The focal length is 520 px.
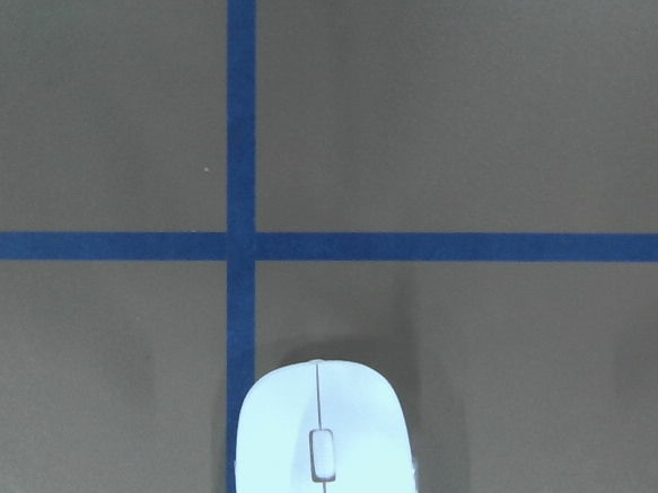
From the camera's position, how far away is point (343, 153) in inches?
7.23

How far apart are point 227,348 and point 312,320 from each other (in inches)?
1.24

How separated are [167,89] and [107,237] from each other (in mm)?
56

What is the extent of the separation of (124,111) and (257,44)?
52mm

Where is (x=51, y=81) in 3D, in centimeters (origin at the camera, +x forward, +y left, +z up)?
(18.4, 9.8, 5.8)

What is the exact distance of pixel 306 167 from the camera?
7.25 inches

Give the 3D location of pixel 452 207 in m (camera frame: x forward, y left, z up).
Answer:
(0.184, -0.043, 0.014)

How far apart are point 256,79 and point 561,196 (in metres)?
0.114

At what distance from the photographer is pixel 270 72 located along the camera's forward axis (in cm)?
18.3

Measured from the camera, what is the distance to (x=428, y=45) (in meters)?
0.182

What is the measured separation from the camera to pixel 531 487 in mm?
185

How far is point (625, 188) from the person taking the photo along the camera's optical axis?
0.599ft

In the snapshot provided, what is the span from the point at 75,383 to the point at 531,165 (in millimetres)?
179

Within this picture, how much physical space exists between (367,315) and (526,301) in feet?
0.184

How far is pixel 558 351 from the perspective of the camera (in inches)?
7.25

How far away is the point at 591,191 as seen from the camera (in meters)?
0.183

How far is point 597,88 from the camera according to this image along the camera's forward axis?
0.181m

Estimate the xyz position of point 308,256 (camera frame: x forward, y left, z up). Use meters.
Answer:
(0.185, 0.007, -0.004)
